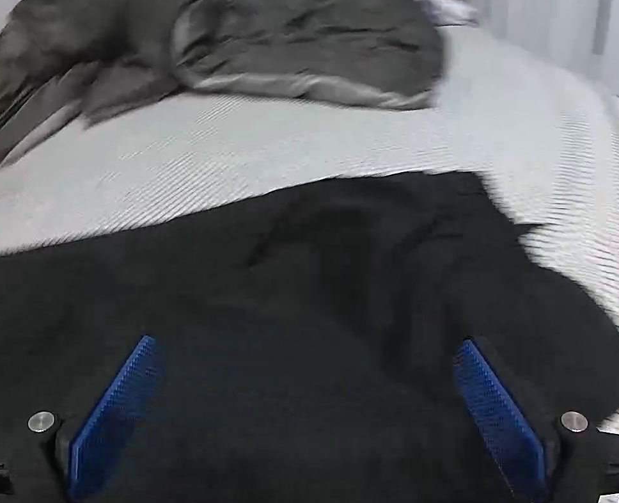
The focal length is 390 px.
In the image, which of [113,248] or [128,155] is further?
[128,155]

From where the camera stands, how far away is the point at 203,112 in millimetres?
603

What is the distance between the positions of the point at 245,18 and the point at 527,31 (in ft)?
6.04

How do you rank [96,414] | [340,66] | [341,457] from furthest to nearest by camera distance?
[340,66] > [341,457] > [96,414]

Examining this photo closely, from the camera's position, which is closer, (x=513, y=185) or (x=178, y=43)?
(x=513, y=185)

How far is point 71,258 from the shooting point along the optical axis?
312 millimetres

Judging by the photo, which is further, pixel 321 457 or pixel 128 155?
pixel 128 155

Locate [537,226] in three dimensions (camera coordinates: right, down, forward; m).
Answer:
(0.213, -0.021, 0.321)

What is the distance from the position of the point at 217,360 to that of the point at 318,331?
0.06 metres

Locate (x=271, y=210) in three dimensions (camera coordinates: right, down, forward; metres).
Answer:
(-0.031, -0.034, 0.320)

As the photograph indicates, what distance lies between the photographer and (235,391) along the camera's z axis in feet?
0.69

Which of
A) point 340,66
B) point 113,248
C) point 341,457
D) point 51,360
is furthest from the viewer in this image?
point 340,66

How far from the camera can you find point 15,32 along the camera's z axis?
23.78 inches

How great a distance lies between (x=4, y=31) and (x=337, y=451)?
1063mm

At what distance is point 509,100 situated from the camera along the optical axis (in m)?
0.55

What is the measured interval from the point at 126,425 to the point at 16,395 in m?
0.20

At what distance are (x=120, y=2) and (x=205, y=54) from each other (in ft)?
0.79

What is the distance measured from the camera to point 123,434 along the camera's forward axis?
83mm

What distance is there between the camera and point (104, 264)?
0.30 m

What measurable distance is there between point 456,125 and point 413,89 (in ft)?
0.36

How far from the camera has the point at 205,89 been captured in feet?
2.17

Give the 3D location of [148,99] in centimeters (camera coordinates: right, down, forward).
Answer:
(-31.2, -29.2, 67.2)

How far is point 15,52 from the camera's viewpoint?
57.9 cm
